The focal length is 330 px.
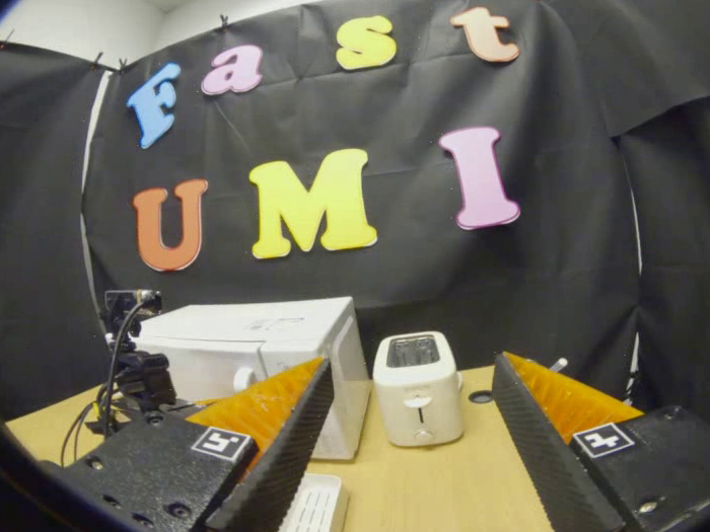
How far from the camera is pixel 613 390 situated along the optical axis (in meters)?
0.71

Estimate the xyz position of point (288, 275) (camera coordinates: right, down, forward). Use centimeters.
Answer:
(-18.5, 3.1, 89.3)

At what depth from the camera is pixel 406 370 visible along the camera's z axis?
0.47m

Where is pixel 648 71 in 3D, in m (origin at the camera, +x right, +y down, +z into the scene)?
(0.691, -0.516, 0.390)

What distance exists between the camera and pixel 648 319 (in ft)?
2.01

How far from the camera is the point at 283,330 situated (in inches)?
19.08

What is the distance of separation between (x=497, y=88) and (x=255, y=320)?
3.009ft

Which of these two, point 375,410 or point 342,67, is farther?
point 342,67

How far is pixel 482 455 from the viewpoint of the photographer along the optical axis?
0.40 meters

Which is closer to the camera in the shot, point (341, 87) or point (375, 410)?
point (375, 410)

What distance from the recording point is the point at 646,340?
622 millimetres

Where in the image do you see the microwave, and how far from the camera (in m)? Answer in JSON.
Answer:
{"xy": [223, 338], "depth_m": 0.446}

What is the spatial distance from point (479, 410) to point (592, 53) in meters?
1.14

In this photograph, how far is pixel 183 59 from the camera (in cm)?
88.7

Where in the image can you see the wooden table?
[446,489]

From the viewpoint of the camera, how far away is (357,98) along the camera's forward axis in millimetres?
832

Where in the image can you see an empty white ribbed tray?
(314, 510)

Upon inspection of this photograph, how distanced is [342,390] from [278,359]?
0.416ft

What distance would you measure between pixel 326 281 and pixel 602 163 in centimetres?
86.0

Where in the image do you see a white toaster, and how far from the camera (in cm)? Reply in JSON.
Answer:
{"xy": [415, 389], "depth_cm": 43.6}

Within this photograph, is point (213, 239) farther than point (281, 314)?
Yes
